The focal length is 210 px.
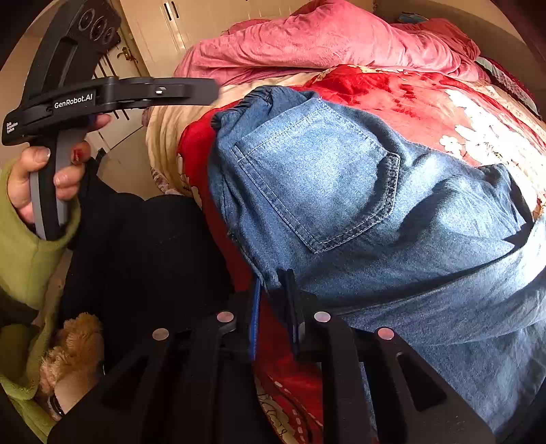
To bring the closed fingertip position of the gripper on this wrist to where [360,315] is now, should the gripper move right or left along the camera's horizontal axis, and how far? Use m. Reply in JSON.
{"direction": "right", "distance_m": 0.046}

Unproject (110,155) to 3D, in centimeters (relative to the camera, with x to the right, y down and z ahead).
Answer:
(-193.1, -83.4, 185.8)

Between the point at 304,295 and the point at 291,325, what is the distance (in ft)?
0.065

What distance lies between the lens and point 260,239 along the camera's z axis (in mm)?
130

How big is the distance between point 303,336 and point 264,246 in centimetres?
6.6

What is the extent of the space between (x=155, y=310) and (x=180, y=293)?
2.5 centimetres

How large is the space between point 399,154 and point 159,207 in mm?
228

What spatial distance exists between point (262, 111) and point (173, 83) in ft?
0.293

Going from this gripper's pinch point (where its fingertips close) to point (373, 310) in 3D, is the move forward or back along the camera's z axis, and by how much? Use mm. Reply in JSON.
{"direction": "back", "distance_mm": 36}

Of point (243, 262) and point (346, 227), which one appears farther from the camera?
point (243, 262)

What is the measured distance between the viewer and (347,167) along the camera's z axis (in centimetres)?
15.1

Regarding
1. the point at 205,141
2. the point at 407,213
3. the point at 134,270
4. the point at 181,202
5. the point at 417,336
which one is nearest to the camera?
the point at 417,336

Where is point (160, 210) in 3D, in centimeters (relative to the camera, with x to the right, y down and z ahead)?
(-11.4, -1.4, 19.3)

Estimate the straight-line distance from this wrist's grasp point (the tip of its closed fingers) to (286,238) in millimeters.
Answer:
29

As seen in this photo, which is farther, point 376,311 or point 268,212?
point 268,212

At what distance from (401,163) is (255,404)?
0.756 ft

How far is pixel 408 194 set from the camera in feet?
0.385

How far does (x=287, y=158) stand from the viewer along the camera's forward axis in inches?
6.03

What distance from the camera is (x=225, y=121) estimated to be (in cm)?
15.7

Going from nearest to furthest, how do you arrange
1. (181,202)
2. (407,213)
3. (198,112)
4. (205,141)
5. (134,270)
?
(407,213) < (134,270) < (181,202) < (205,141) < (198,112)

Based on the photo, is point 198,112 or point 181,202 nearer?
point 181,202

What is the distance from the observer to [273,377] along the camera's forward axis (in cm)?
12.4

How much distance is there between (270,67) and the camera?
0.404 meters

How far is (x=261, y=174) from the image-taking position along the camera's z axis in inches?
5.77

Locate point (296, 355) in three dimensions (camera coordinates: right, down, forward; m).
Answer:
(0.009, 0.047, 0.065)

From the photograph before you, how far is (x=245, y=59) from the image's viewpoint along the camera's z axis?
0.359m

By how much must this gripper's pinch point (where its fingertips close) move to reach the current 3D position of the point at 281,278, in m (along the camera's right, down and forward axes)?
(0.005, -0.006, -0.012)
